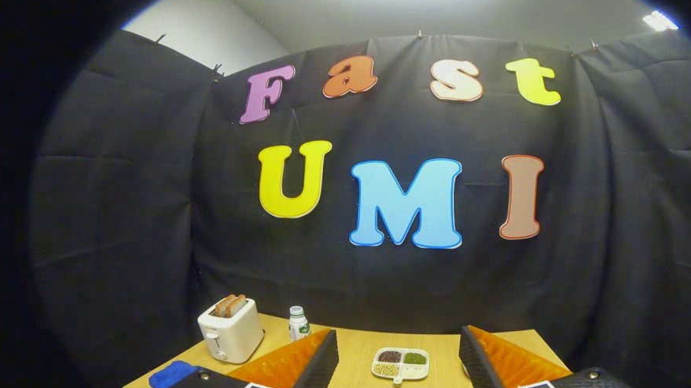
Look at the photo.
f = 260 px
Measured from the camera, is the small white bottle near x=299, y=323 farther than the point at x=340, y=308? No.
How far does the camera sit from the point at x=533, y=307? 59.6 centimetres.
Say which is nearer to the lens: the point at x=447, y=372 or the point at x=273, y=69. The point at x=447, y=372.
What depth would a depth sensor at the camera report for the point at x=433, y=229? 73.9 centimetres.
